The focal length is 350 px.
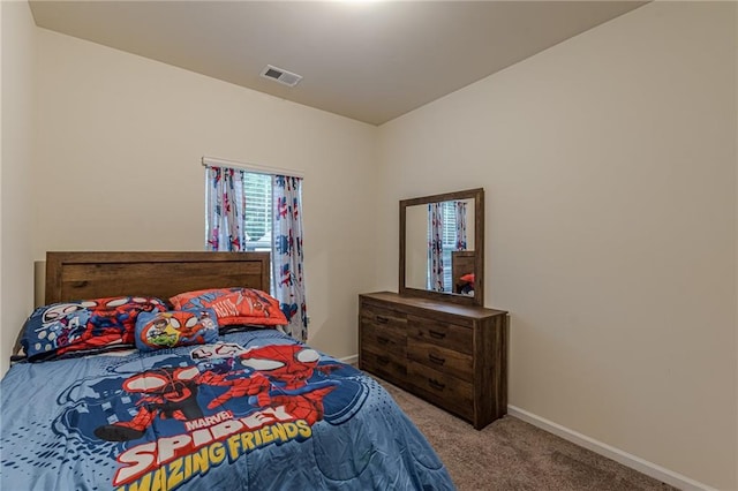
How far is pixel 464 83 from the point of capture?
2.90 metres

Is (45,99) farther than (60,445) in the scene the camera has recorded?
Yes

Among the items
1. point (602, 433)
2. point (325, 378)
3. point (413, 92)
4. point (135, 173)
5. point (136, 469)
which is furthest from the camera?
point (413, 92)

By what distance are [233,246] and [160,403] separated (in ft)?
5.73

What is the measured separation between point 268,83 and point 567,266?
107 inches

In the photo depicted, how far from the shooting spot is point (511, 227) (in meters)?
2.62

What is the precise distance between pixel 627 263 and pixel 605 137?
2.54ft

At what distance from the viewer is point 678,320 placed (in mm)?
1843

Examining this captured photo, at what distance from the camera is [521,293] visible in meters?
2.55

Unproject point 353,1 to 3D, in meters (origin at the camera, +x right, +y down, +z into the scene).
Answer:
(-0.09, -1.36, 1.92)

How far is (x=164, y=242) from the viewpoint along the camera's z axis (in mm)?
2611

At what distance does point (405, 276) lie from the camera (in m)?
3.52

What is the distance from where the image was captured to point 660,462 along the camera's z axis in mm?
1880

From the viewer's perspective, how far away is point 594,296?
216 centimetres

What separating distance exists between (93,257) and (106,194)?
1.47ft

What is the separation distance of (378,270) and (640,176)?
97.9 inches

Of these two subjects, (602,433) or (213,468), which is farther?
(602,433)

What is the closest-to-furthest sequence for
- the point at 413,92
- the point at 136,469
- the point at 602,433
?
the point at 136,469 < the point at 602,433 < the point at 413,92

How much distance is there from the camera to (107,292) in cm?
234

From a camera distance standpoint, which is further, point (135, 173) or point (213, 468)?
point (135, 173)

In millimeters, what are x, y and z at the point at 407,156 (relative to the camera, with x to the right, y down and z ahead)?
(395, -914, 3533)

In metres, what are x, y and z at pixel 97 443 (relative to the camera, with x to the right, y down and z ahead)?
(-0.80, 0.58, 1.02)

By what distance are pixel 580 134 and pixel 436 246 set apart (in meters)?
1.40
